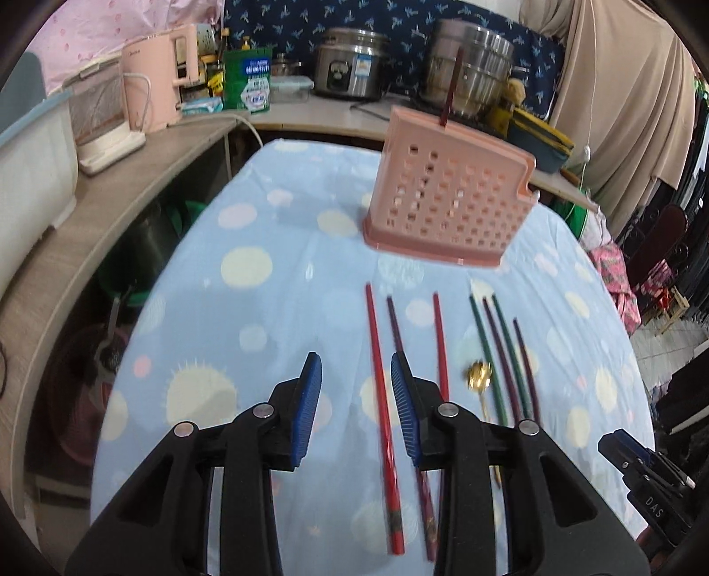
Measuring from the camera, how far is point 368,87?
0.701 metres

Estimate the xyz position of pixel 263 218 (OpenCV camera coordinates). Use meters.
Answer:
(-0.106, -0.080, 0.299)

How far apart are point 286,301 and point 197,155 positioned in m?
0.322

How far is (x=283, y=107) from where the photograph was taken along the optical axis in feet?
1.998

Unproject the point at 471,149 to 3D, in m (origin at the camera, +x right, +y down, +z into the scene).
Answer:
(0.104, -0.123, 0.204)

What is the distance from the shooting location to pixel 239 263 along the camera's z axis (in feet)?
0.833

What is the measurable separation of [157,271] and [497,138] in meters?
1.001

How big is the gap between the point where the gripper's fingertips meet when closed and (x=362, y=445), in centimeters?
8.7

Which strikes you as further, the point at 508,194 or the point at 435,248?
the point at 435,248

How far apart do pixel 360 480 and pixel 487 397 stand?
12.9 cm

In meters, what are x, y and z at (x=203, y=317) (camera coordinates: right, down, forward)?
(-0.132, 0.026, 0.211)

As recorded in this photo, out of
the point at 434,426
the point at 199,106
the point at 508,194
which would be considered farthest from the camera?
the point at 199,106

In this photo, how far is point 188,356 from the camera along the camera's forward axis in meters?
0.186

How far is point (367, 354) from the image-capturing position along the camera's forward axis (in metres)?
0.218

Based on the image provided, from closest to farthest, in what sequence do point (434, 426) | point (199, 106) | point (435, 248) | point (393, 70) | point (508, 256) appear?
point (434, 426) → point (435, 248) → point (508, 256) → point (199, 106) → point (393, 70)

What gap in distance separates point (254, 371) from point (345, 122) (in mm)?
577

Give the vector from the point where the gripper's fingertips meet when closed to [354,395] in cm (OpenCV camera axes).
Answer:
(0.0, 4.6, 6.4)

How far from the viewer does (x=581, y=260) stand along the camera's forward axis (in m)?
0.397

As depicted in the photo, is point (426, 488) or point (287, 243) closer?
point (426, 488)

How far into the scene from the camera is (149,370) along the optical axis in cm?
16.9

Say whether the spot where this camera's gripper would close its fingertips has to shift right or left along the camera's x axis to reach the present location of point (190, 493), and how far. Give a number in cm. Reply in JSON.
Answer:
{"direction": "left", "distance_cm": 3.9}

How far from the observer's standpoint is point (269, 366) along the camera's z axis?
0.197 m

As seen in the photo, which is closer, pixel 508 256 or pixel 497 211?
pixel 497 211

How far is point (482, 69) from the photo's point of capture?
0.524 metres

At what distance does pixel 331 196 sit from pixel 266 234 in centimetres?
11.4

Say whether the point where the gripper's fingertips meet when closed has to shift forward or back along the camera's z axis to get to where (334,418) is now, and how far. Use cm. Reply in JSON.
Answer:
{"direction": "forward", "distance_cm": 5.0}

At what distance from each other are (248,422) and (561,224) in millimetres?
676
